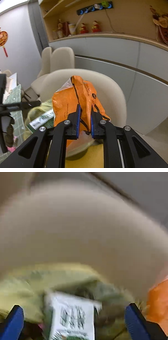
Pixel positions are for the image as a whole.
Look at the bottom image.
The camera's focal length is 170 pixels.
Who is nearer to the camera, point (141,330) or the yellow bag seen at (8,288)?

point (141,330)

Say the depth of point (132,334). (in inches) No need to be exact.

4

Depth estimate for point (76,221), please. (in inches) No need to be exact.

8

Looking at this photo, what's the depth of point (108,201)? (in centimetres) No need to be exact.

20

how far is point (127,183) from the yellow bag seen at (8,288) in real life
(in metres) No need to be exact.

0.52

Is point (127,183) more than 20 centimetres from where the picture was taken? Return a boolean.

True

